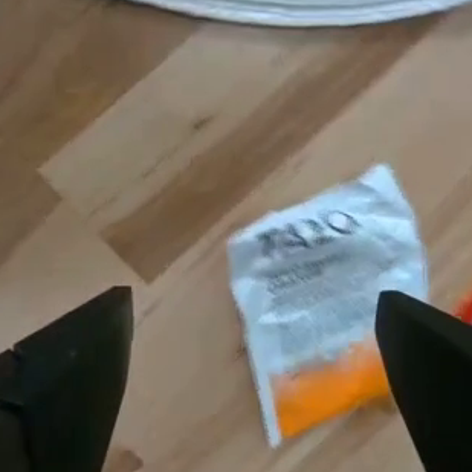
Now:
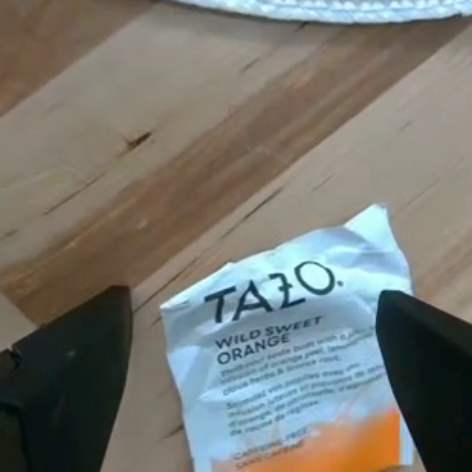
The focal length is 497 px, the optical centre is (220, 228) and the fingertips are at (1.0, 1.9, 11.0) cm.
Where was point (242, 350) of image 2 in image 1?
[286, 281]
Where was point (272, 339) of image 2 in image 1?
[308, 272]
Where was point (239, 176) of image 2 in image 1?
[276, 146]
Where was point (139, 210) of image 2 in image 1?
[205, 175]
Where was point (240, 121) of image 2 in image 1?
[274, 104]
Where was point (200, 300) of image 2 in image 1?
[254, 240]
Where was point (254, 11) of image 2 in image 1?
[279, 22]
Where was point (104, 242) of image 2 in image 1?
[180, 201]
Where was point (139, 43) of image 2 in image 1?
[198, 52]
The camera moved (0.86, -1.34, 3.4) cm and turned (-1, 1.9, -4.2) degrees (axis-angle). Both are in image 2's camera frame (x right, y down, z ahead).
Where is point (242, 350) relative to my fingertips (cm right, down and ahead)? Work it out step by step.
In image 1: (286, 281)
Lens distortion: small
Without the rotation = (286, 281) rotated by (1, -1.9, 4.2) degrees = (265, 276)
Shift in y = 276 - 350 = -74 px
Pixels from centre = 276 - 228 = 48 px
Depth = (focal length * move down - pixels from centre * move ahead) / shift = (497 * (-1.34) - 48 * 3.4) / (-74) = (-665.98 - 163.2) / (-74) = -829.18 / (-74) = 11.2 cm
Right of the camera = (x - centre x) * depth / focal length = (242 - 220) * 11.2 / 497 = 0.5 cm
Down from the camera = (y - centre y) * depth / focal length = (350 - 228) * 11.2 / 497 = 2.7 cm
From the fingertips = (right, down, depth) - fingertips = (0.5, 2.7, 11.2) - (1.0, 1.9, 11.0) = (-0.5, 0.8, 0.2) cm
Would closing now pinch that exact spot? yes
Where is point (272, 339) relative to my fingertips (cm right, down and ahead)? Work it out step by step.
In image 1: (308, 272)
Lens distortion: small
Without the rotation = (308, 272) rotated by (1, -1.9, 4.2) degrees = (288, 269)
Shift in y = 269 - 339 = -70 px
Pixels from centre = 269 - 228 = 41 px
Depth = (focal length * move down - pixels from centre * move ahead) / shift = (497 * (-1.34) - 41 * 3.4) / (-70) = (-665.98 - 139.4) / (-70) = -805.38 / (-70) = 11.5 cm
Right of the camera = (x - centre x) * depth / focal length = (272 - 220) * 11.5 / 497 = 1.2 cm
Down from the camera = (y - centre y) * depth / focal length = (339 - 228) * 11.5 / 497 = 2.6 cm
From the fingertips = (right, down, depth) - fingertips = (1.2, 2.6, 11.5) - (1.0, 1.9, 11.0) = (0.2, 0.7, 0.5) cm
Would closing now pinch that exact spot? yes
